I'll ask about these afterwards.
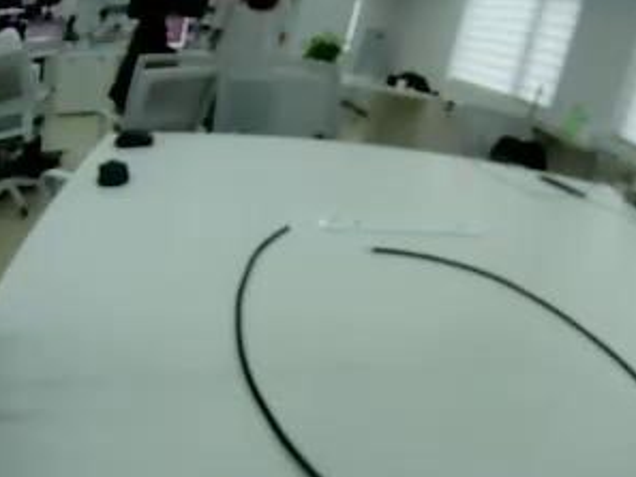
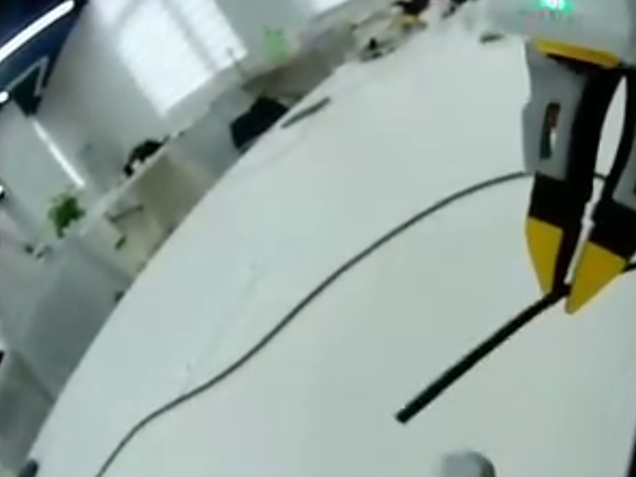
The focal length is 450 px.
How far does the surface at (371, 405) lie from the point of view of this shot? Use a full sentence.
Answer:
The surface at (371, 405) appears at a camera distance of 38.8 centimetres.
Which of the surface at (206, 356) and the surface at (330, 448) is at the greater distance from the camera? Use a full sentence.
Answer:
Comparing the surface at (206, 356) with the surface at (330, 448), the object at greater depth is the surface at (206, 356).
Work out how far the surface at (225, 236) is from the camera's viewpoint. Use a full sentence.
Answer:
The distance from the camera to the surface at (225, 236) comes out to 94.1 centimetres.
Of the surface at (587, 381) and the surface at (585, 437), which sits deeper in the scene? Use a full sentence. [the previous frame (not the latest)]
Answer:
Between the surface at (585, 437) and the surface at (587, 381), the one that lies farther from the camera is the surface at (587, 381).
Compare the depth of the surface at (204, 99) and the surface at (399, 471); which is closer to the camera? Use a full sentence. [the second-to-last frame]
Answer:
Between the surface at (204, 99) and the surface at (399, 471), the one closer to the camera is the surface at (399, 471).
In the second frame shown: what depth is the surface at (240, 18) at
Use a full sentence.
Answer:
Judging by eye, the surface at (240, 18) is 296.6 centimetres from the camera.
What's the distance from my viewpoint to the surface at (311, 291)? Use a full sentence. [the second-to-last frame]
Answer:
The distance from the camera to the surface at (311, 291) is 46.1 centimetres.
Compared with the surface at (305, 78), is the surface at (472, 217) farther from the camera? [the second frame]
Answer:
no
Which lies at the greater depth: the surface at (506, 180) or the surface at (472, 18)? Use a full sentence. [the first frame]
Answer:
From the camera's viewpoint, the farther of the surface at (506, 180) and the surface at (472, 18) is the surface at (472, 18).
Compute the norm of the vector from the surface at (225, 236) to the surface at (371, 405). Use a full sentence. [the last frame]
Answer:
The surface at (225, 236) and the surface at (371, 405) are 62.2 centimetres apart.
